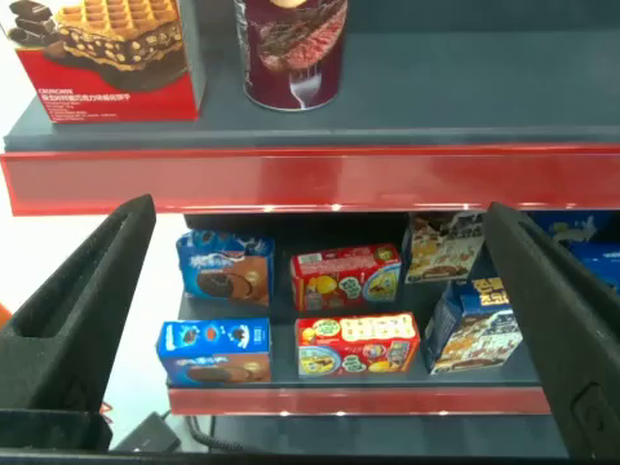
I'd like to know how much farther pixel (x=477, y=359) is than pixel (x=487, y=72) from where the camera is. 23.2 centimetres.
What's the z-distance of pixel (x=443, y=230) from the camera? 57.1 centimetres.
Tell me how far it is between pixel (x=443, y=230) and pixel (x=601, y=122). 30.9 centimetres.
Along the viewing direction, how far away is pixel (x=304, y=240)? 60.1 centimetres.
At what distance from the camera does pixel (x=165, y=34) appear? 22.3 centimetres.
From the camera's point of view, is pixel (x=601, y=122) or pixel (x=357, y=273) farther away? Pixel (x=357, y=273).
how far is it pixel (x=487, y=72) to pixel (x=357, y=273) 32.0 centimetres.
